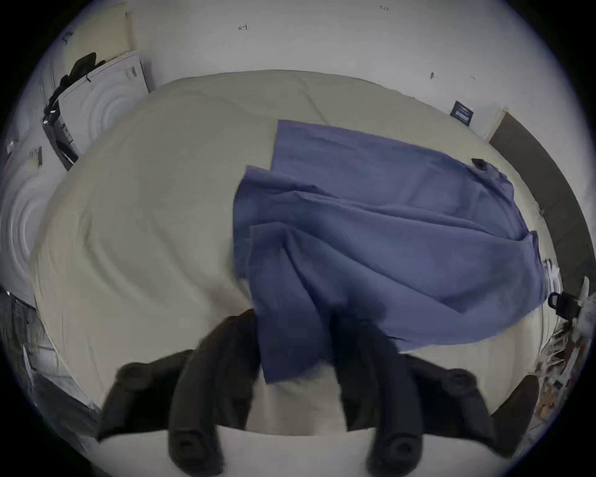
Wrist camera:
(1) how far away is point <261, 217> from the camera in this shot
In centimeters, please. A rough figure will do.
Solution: 15 centimeters
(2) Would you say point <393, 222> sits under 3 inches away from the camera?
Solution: nope
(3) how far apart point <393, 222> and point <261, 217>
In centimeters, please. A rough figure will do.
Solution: 13 centimeters
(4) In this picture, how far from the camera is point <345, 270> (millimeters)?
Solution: 150 millimeters
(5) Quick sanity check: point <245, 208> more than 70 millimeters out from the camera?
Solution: yep
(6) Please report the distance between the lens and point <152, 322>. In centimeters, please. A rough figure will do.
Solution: 10 centimeters
